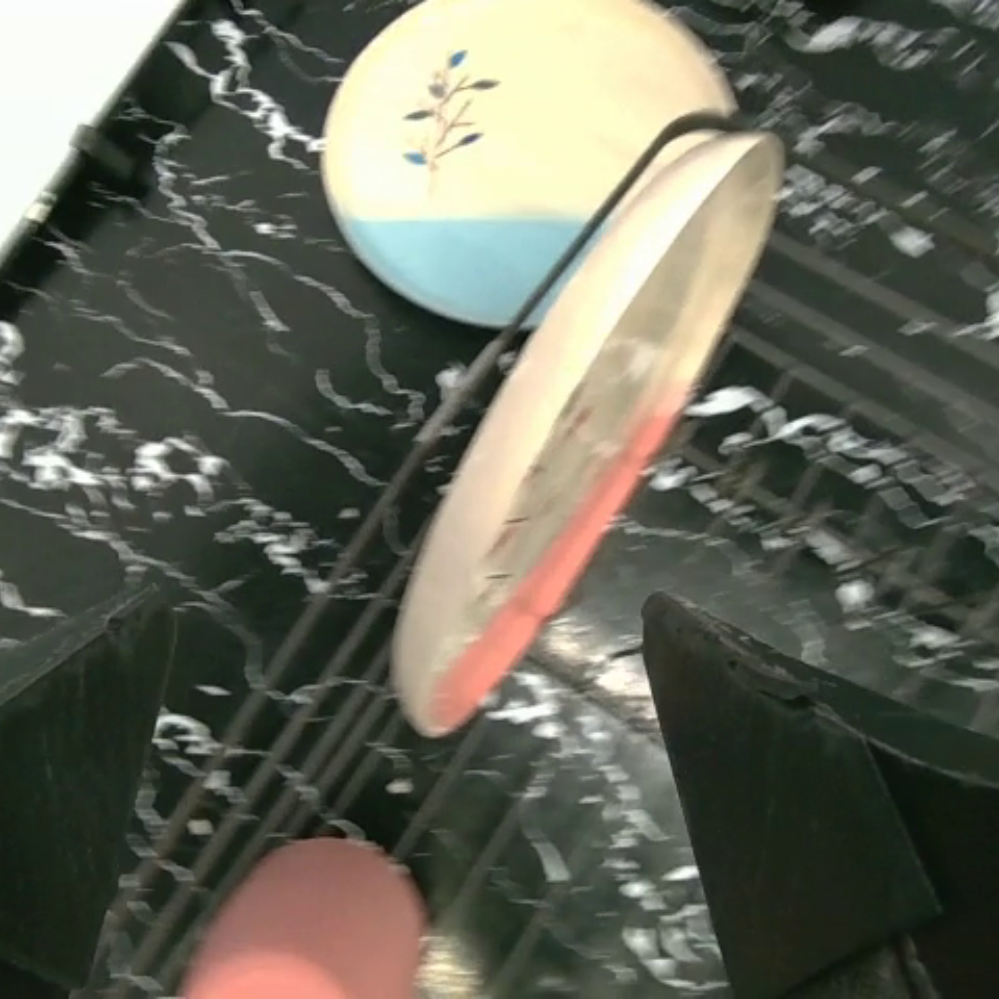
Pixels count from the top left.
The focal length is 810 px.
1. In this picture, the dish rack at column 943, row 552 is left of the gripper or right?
Right
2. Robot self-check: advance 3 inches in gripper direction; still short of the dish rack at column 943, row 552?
Yes
